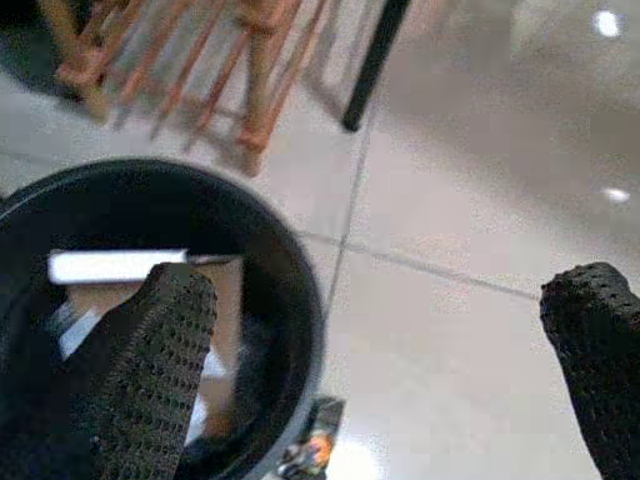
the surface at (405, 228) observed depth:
68.7 centimeters
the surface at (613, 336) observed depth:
7.4 centimeters
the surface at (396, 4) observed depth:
52.3 centimeters
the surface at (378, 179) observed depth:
70.7 centimeters
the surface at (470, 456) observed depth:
58.3 centimeters
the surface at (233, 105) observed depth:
69.2 centimeters
